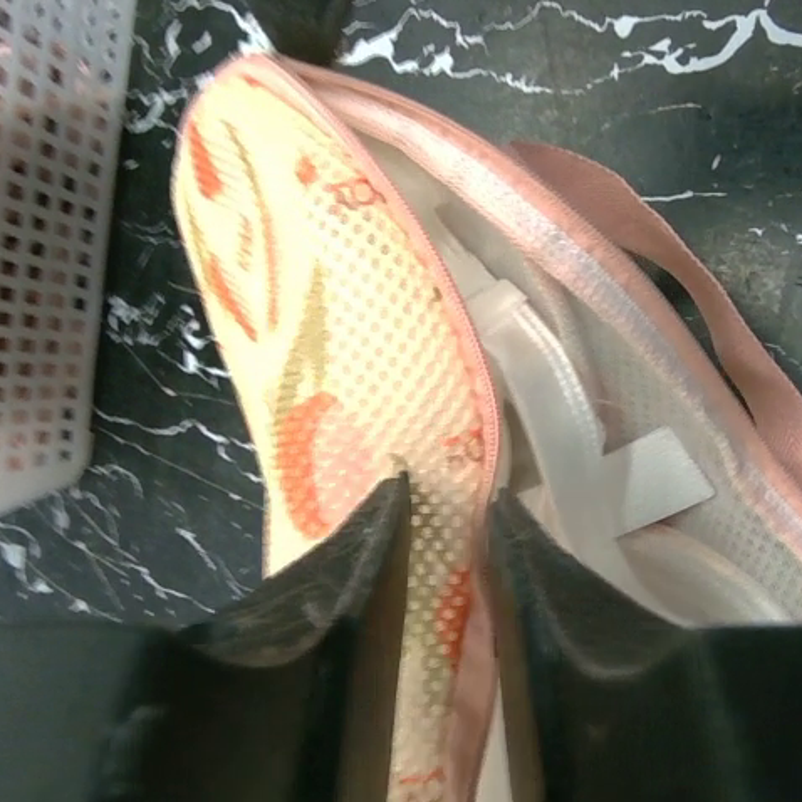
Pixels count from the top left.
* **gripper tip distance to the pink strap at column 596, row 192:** 14 cm
